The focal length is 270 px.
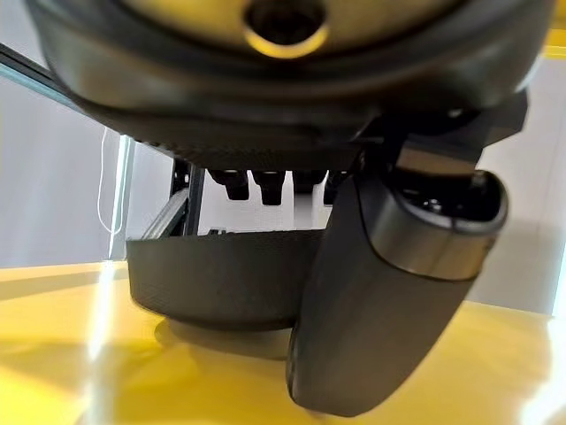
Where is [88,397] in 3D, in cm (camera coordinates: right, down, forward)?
(-9.2, 7.7, 11.7)

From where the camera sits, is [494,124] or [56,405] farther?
[56,405]

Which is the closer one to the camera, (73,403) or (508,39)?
(508,39)

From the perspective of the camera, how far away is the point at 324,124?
0.061 meters

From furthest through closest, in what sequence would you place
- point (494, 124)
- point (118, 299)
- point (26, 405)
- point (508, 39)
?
point (118, 299) → point (26, 405) → point (494, 124) → point (508, 39)

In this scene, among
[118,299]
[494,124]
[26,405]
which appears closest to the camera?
[494,124]

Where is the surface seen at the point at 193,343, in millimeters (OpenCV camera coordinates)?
(-64, 74, 164)

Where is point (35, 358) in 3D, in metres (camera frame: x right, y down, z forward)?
(-0.137, 0.070, 0.138)

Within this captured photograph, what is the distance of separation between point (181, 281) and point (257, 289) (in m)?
0.040

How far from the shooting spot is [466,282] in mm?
78

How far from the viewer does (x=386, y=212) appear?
72 millimetres

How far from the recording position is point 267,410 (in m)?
0.117

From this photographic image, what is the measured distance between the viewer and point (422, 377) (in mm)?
166

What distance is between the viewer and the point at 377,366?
9.5 cm

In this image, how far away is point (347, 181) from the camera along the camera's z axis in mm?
81

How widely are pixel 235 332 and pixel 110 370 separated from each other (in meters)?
0.067

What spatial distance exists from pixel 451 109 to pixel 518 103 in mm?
22

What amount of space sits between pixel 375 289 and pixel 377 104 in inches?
2.03

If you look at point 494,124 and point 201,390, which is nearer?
point 494,124

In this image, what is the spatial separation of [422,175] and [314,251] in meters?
0.054

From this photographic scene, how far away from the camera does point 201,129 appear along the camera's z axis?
61 millimetres

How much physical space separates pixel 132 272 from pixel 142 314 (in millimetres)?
68

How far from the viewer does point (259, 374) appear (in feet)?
0.463
